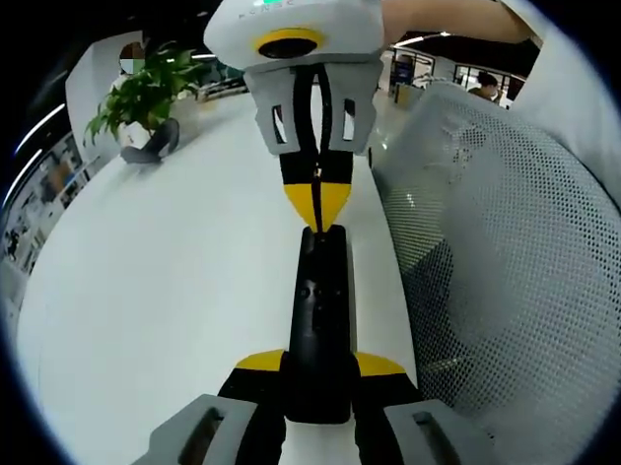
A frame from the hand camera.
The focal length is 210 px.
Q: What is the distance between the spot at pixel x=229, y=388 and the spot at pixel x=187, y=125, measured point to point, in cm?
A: They're about 60.4 cm apart.
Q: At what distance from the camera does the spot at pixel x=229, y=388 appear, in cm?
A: Its depth is about 6.1 cm.
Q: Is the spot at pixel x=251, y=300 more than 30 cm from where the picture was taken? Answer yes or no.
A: No
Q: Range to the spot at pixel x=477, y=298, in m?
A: 0.139 m.
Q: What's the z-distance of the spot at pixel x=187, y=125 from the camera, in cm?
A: Depth: 44.2 cm.
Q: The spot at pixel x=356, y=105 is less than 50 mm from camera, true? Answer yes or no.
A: No
